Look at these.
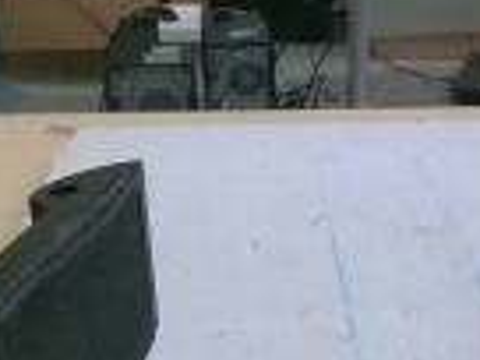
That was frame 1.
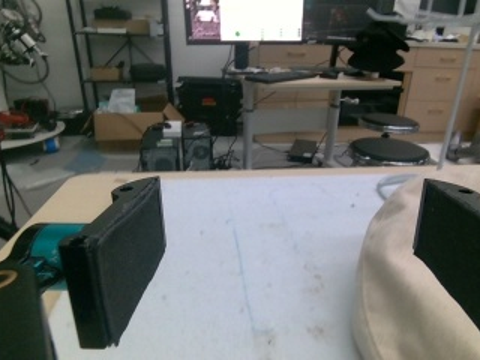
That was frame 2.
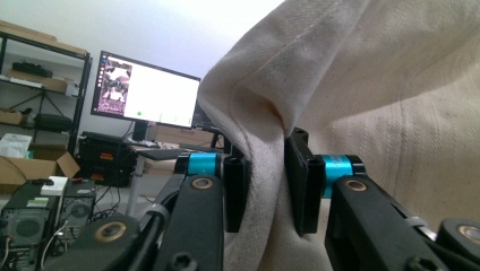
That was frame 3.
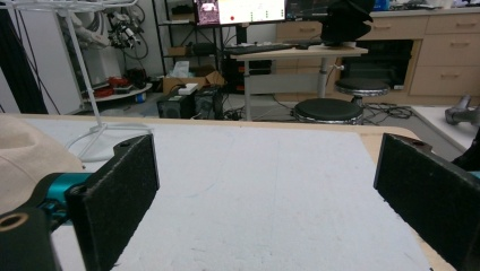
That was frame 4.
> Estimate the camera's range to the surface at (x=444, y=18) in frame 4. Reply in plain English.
The camera sees the surface at (x=444, y=18) in frame 4 at a depth of 2.0 m.
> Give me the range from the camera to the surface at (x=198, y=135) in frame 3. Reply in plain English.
In camera coordinates, the surface at (x=198, y=135) in frame 3 has a depth of 2.5 m.
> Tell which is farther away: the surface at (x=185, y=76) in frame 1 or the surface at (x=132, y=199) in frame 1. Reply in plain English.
Looking at the surface at (x=185, y=76) in frame 1 and the surface at (x=132, y=199) in frame 1, the one further back is the surface at (x=185, y=76) in frame 1.
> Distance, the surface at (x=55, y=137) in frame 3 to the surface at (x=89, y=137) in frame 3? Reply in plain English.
The surface at (x=55, y=137) in frame 3 and the surface at (x=89, y=137) in frame 3 sit about 0.3 m from each other.
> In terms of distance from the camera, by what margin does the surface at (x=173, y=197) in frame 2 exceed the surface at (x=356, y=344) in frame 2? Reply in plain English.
Taking the surface at (x=356, y=344) in frame 2 as the reference, the surface at (x=173, y=197) in frame 2 is farther away by 0.2 m.
